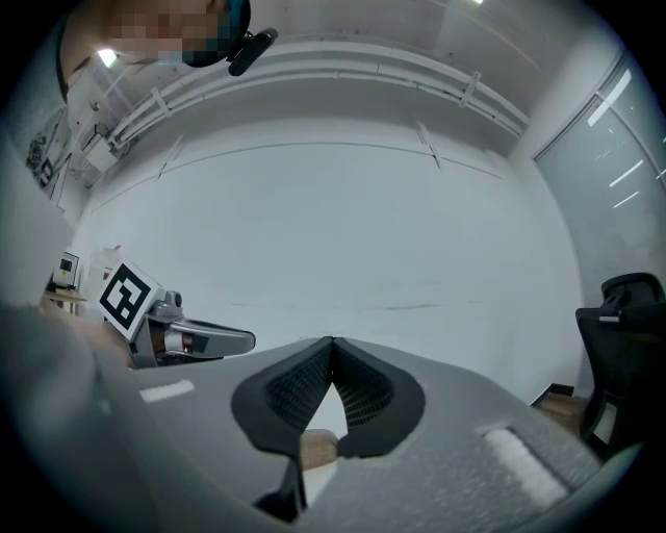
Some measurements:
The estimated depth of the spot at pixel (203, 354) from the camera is thirteen centimetres.
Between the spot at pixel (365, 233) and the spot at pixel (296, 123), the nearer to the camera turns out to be the spot at pixel (365, 233).
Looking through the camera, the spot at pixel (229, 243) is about seventy-three centimetres away.
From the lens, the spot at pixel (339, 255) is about seventy-two centimetres away.
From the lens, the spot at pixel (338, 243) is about seventy-three centimetres away.
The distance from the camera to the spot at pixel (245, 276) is sixty-eight centimetres.
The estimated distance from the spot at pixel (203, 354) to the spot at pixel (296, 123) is one hundred fifty-two centimetres.
